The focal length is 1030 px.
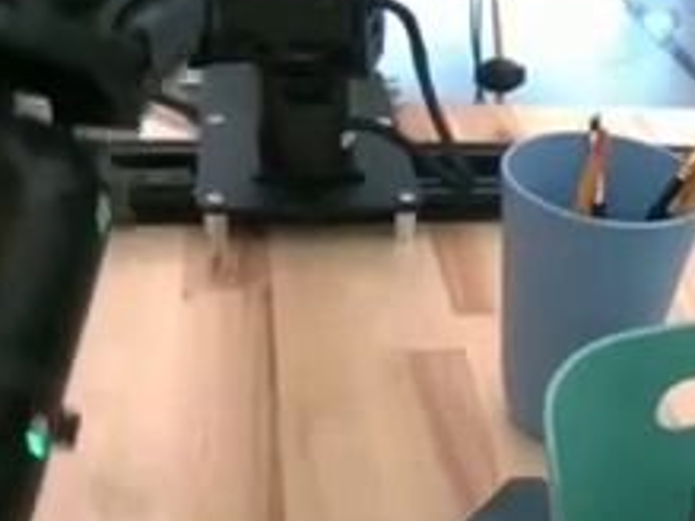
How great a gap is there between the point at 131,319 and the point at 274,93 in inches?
5.88

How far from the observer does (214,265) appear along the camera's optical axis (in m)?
0.580

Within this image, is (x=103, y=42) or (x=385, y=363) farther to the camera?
(x=385, y=363)

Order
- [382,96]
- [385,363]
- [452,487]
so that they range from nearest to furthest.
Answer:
[452,487]
[385,363]
[382,96]

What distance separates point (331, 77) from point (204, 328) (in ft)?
0.517

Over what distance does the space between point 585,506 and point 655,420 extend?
0.123 ft

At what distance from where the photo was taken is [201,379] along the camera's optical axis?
493mm

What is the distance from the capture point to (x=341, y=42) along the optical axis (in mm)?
562

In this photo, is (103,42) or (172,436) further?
(172,436)

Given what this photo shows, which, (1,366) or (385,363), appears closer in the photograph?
(1,366)

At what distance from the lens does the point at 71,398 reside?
18.90 inches

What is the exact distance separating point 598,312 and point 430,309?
0.152 meters

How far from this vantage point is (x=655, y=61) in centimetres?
343.2

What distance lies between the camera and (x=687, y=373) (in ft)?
1.075

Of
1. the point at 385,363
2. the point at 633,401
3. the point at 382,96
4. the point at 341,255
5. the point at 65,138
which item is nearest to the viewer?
the point at 65,138

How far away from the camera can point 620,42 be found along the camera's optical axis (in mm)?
3571

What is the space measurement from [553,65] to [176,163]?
9.490 ft

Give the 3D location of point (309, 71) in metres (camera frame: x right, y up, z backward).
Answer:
(-0.017, 0.100, -0.582)

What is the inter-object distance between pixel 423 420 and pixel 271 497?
82 mm

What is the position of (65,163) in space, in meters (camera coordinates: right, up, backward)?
(-0.063, 0.021, -0.255)

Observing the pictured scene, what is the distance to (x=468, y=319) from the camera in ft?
1.774

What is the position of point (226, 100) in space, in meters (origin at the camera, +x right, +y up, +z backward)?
(-0.073, 0.101, -0.704)

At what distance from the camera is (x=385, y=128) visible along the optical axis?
63.4 centimetres
